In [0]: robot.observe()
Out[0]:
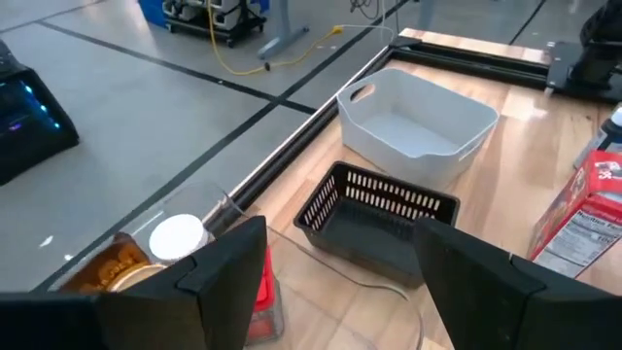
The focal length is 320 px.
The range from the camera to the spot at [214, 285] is 6.5 cm.
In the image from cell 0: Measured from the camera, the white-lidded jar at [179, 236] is 26.3 cm away.
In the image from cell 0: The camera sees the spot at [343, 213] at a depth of 41.0 cm.
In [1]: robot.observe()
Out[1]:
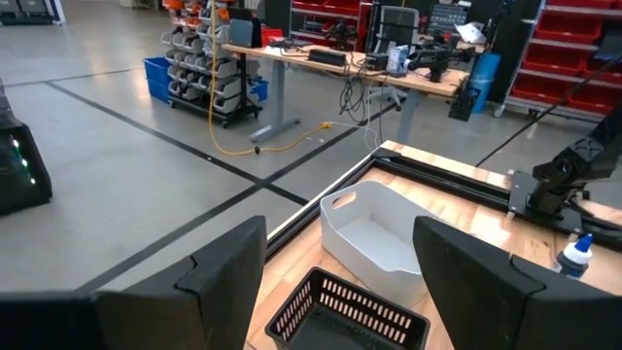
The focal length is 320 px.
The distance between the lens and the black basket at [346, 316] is 40.7 cm.
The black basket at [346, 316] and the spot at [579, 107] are 457.6 cm apart.
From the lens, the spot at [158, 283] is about 6.2 cm away.
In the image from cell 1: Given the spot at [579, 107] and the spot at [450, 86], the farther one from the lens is the spot at [579, 107].
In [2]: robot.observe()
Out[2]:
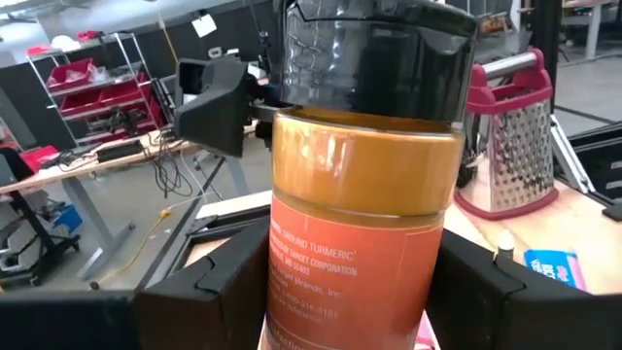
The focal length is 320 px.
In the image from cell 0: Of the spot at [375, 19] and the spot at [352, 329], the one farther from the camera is the spot at [375, 19].
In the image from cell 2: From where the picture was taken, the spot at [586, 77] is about 353.8 cm away.
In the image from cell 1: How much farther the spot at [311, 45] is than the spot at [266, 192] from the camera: 35.4 cm.
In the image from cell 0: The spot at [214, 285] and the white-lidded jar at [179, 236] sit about 21.9 cm from each other.
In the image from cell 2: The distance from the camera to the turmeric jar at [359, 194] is 6.4 cm.
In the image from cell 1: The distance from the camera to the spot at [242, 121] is 322.9 cm.
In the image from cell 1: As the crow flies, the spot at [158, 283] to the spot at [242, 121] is 329.9 cm.
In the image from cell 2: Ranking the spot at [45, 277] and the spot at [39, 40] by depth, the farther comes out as the spot at [39, 40].
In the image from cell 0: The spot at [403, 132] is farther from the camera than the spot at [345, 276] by 17.0 cm.
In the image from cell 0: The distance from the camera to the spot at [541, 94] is 58.1 cm.
